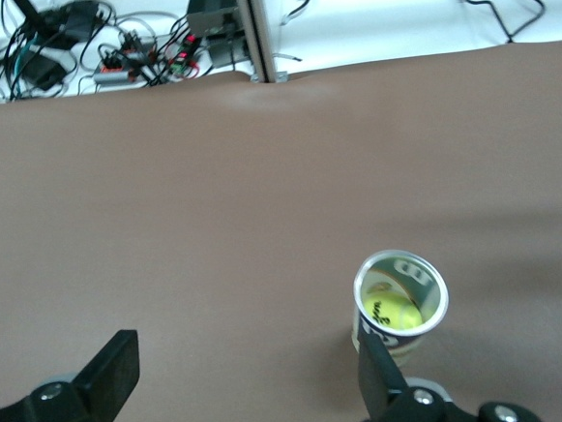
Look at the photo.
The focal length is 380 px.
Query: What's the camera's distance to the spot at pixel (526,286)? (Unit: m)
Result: Approximately 0.509 m
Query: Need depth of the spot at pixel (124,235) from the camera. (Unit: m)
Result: Approximately 0.651 m
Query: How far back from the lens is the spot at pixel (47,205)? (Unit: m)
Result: Approximately 0.714 m
